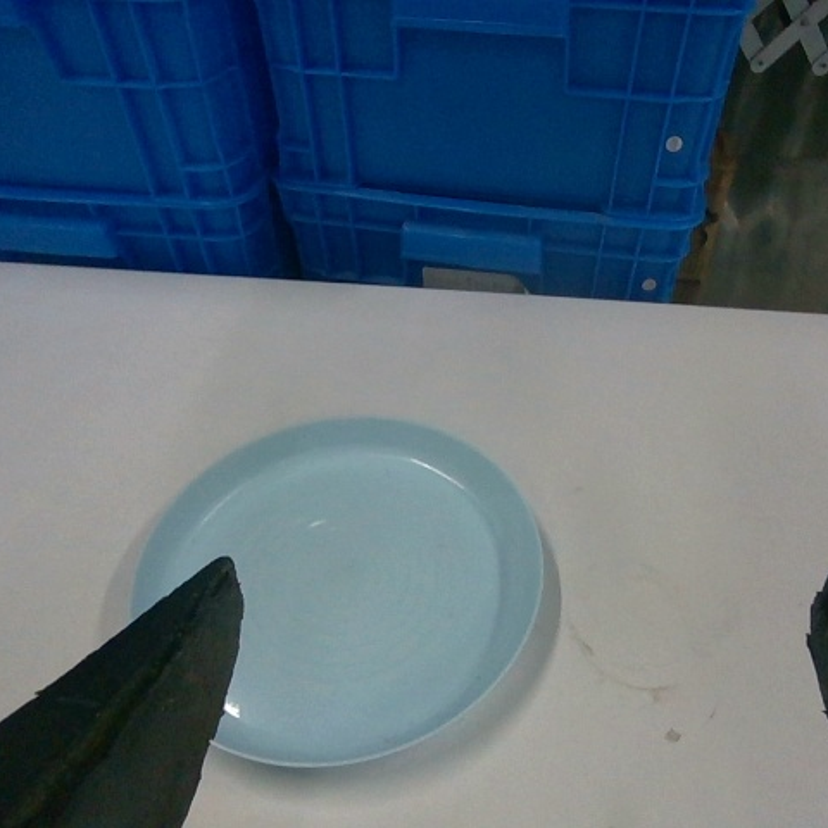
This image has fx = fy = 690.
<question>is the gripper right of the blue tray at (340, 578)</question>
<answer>yes</answer>
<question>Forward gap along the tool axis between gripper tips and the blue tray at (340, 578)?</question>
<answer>roughly 174 millimeters</answer>
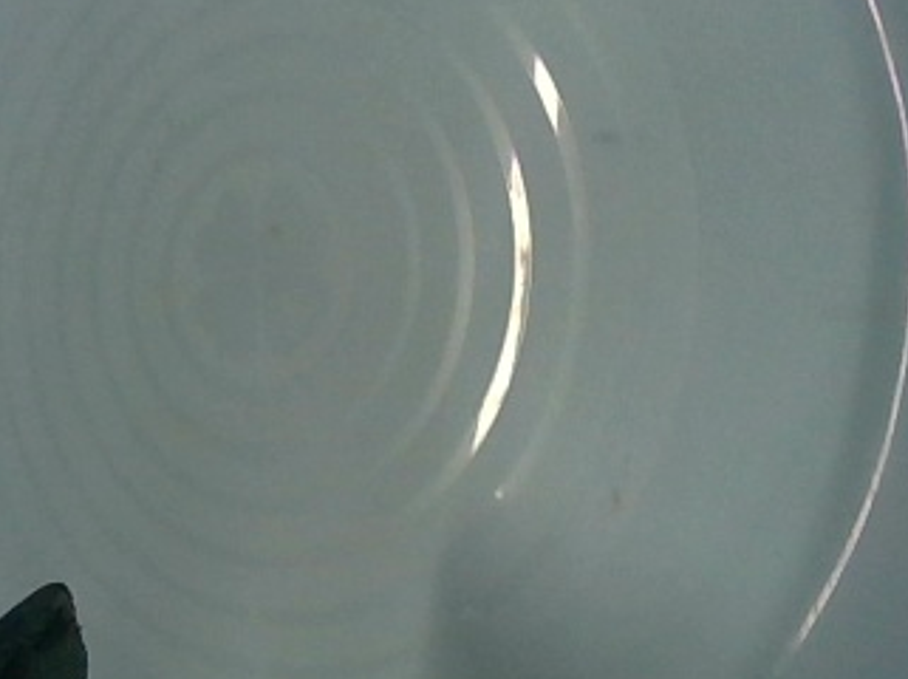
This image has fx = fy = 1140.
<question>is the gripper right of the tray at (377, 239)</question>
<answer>yes</answer>
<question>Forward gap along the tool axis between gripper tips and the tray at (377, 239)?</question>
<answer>roughly 45 millimeters</answer>
